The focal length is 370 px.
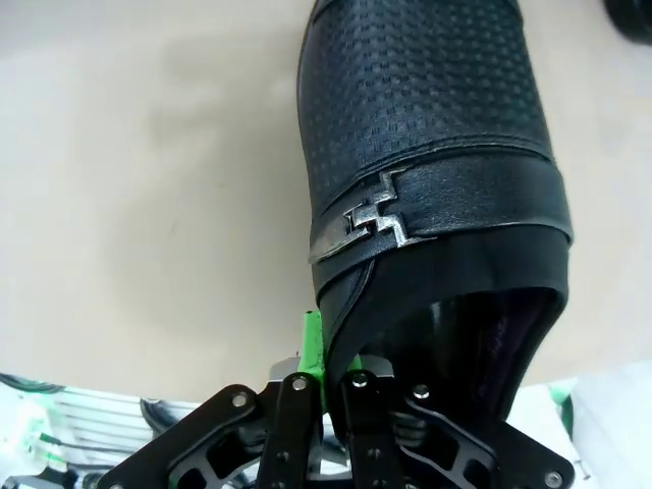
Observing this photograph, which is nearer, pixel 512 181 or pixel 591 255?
pixel 512 181

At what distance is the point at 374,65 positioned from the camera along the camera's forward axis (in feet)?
0.371

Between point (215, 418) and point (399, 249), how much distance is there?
7.0 centimetres

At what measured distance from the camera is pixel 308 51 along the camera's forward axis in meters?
0.133

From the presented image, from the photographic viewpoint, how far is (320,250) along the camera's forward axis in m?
0.122

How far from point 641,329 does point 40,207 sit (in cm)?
49.6

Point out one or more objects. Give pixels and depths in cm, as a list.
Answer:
- black shoe (428, 153): 10.5 cm

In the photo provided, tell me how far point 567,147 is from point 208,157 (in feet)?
0.650

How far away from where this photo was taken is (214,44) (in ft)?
0.460

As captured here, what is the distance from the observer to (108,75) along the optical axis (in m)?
0.138

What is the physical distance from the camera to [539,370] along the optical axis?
260 mm

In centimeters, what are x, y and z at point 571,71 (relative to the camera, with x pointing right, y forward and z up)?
(13.8, 15.7, 10.3)

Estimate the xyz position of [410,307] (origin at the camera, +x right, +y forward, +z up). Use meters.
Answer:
(0.023, 0.100, -0.015)

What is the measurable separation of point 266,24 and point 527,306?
0.153 metres

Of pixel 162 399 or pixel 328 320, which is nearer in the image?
pixel 328 320

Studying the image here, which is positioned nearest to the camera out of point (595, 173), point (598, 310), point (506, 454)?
point (506, 454)

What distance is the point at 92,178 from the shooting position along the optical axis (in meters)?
0.159

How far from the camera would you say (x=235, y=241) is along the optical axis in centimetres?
18.3
